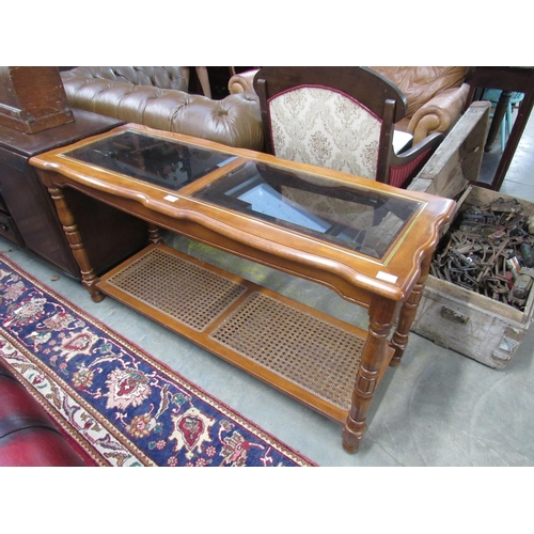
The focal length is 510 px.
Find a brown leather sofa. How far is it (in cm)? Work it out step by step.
Position in the image: (419, 92)
Endpoints: (231, 79), (466, 100)
Apparent span = √((466 − 231)² + (100 − 79)²) = 236 px
Actual span ≈ 118.5 cm
Depth = focal length × actual span ÷ apparent span = 510 × 118.5 ÷ 236 = 256.1 cm
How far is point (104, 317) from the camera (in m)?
1.847
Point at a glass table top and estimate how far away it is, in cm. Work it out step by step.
Position in the image: (260, 191)
Endpoints: (64, 153), (404, 226)
Apparent span = √((404 − 64)² + (226 − 153)²) = 348 px
Actual span ≈ 95.5 cm
Depth = focal length × actual span ÷ apparent span = 510 × 95.5 ÷ 348 = 140.0 cm
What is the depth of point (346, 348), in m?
1.606
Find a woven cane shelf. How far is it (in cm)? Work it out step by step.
Position in the image: (244, 326)
Endpoints: (120, 266), (352, 377)
Apparent span = √((352 − 120)² + (377 − 266)²) = 257 px
Actual span ≈ 86.4 cm
Depth = focal length × actual span ÷ apparent span = 510 × 86.4 ÷ 257 = 171.5 cm
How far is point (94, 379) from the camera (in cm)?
162.3
